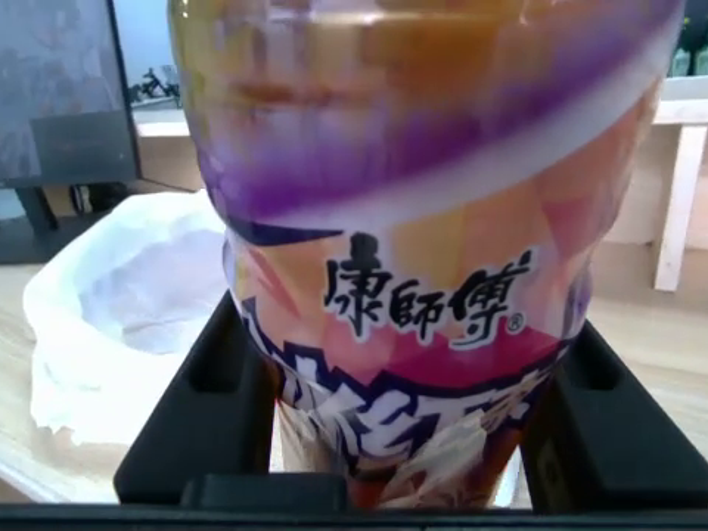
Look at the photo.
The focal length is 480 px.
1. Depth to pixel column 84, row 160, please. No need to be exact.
30 in
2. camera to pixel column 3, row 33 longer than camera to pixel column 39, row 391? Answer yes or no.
yes
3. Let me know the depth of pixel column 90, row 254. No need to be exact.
20 in
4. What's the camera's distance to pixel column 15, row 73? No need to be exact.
30 in
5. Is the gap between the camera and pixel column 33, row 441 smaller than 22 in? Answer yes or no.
yes
